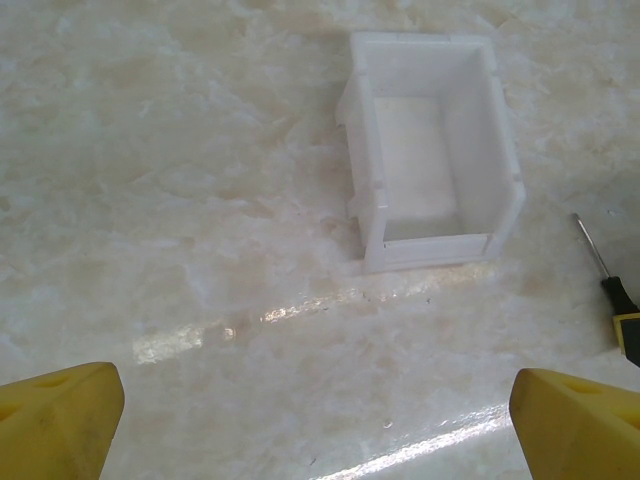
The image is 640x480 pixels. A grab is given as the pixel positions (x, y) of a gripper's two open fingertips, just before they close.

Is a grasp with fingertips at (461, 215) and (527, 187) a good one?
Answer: No

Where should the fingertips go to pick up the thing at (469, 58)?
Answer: [[329, 141], [389, 146]]

